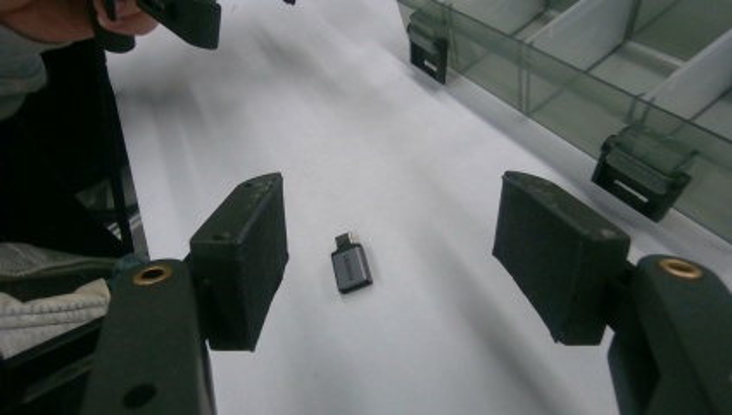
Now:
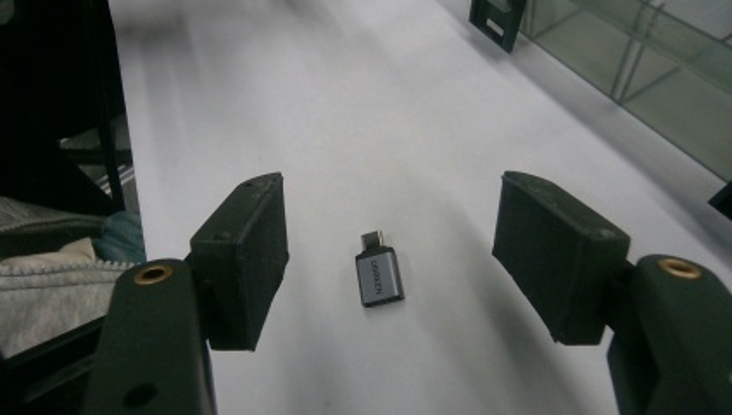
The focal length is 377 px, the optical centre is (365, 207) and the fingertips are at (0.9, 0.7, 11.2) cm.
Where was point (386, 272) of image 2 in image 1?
[355, 262]
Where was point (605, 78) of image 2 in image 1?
[514, 97]
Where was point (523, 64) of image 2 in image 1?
[455, 92]
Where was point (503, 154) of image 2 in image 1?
[443, 163]
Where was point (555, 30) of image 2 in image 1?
[476, 64]
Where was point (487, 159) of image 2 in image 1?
[432, 168]
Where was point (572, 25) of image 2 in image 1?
[487, 60]
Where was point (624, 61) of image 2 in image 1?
[520, 83]
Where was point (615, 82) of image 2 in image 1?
[519, 99]
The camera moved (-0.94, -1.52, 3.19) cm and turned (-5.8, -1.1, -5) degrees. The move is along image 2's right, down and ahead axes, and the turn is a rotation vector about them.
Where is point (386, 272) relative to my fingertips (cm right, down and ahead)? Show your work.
Match in image 1: (355, 262)
Lens distortion: small
Without the rotation = (355, 262) rotated by (5.8, 1.1, 5) degrees = (359, 223)
Shift in y = 223 - 272 = -49 px
Pixels from centre = 223 - 207 = 16 px
Depth = (focal length * move down - pixels from centre * move ahead) / shift = (377 * (-1.52) - 16 * 3.19) / (-49) = (-573.04 - 51.04) / (-49) = -624.08 / (-49) = 12.7 cm
Right of the camera = (x - centre x) * depth / focal length = (386 - 365) * 12.7 / 377 = 0.7 cm
Down from the camera = (y - centre y) * depth / focal length = (272 - 207) * 12.7 / 377 = 2.2 cm
From the fingertips = (right, down, depth) - fingertips = (0.7, 2.2, 12.7) - (0.9, 0.7, 11.2) = (-0.2, 1.5, 1.5) cm
Between the fingers? no
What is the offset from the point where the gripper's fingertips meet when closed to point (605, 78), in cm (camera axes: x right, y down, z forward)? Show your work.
Match in image 1: (514, 97)
Lens distortion: small
Without the rotation = (514, 97) rotated by (5.8, 1.1, 5) degrees = (539, 68)
Shift in x = 539 - 605 = -66 px
Pixels from centre = 539 - 365 = 174 px
Depth = (focal length * move right - pixels from centre * move ahead) / shift = (377 * (-0.94) - 174 * 3.19) / (-66) = (-354.38 - 555.06) / (-66) = -909.44 / (-66) = 13.8 cm
Right of the camera = (x - centre x) * depth / focal length = (605 - 365) * 13.8 / 377 = 8.8 cm
Down from the camera = (y - centre y) * depth / focal length = (78 - 207) * 13.8 / 377 = -4.7 cm
From the fingertips = (right, down, depth) - fingertips = (8.8, -4.7, 13.8) - (0.9, 0.7, 11.2) = (7.9, -5.4, 2.6) cm
Between the fingers? no
